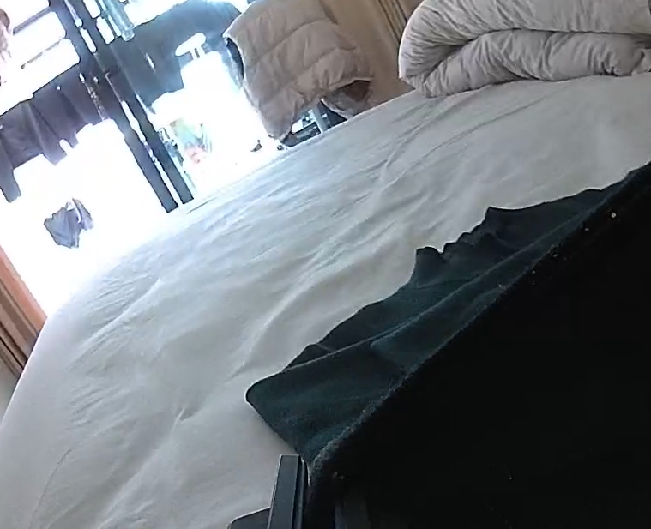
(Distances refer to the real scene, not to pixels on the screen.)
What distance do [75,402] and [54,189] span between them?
3.26m

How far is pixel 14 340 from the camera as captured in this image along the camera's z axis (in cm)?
208.5

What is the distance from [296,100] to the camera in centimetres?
215.7

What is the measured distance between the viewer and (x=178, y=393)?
0.52m

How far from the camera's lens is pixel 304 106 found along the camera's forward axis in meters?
2.17

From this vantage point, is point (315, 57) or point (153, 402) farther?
point (315, 57)

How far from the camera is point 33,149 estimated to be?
3.25 meters

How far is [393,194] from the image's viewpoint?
801 mm

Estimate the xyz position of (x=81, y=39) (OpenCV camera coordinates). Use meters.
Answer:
(-1.124, -1.094, 2.170)

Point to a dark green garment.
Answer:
(630, 381)

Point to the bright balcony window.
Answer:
(92, 38)

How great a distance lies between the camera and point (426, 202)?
706mm

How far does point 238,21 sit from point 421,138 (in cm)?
141.4

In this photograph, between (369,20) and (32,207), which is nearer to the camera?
(369,20)

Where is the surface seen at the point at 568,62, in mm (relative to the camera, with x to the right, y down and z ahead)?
(520, -455, 1022)

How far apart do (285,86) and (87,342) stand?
1.59 m

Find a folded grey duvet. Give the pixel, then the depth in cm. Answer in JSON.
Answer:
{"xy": [553, 12], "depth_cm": 97.6}

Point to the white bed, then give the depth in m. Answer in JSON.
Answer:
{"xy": [177, 365], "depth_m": 0.583}

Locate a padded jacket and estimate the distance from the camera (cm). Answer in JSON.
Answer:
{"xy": [296, 65], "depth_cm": 211.7}

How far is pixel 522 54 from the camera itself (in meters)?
1.13

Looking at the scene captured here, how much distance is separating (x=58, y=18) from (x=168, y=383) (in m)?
2.30

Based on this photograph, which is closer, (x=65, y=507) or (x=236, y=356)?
(x=65, y=507)
